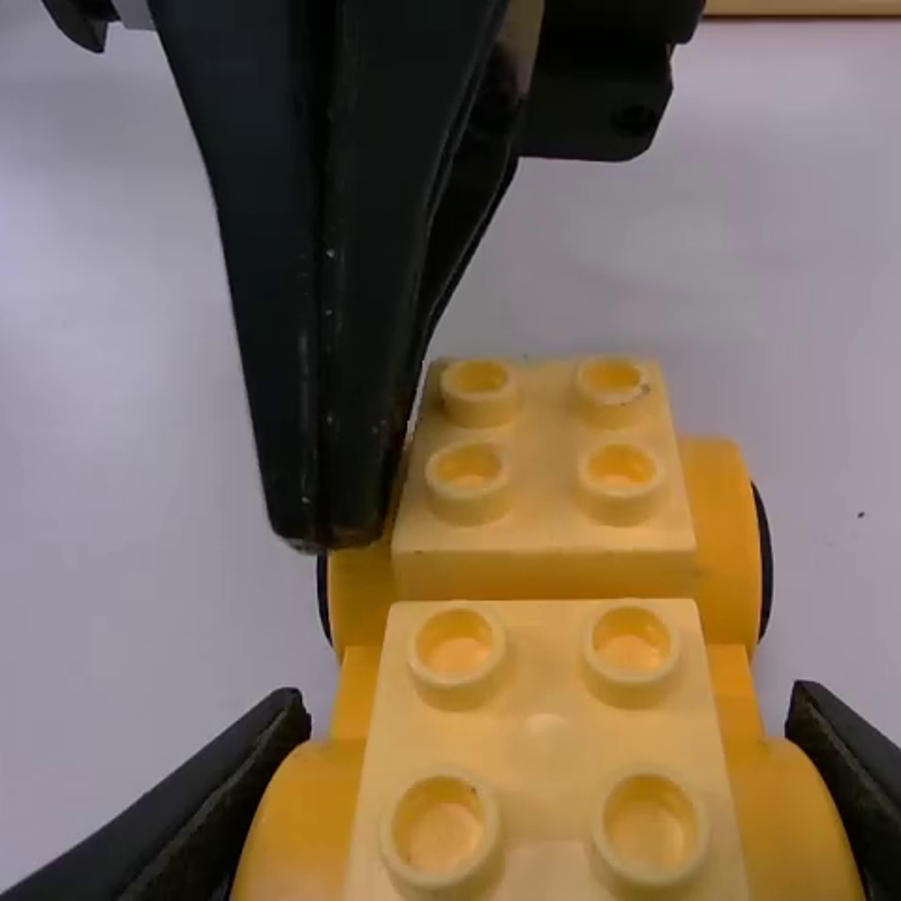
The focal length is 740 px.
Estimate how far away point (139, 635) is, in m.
0.123
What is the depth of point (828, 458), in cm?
14.9
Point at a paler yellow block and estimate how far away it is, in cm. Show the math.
Position in the image: (545, 761)
Edge pixels: (366, 749), (721, 749)
Apparent span = 721 - 366 = 355 px
Actual span ≈ 3.2 cm
Distance = focal length · actual span / apparent span = 740 · 3.2 / 355 = 6.7 cm
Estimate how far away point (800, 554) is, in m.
0.132
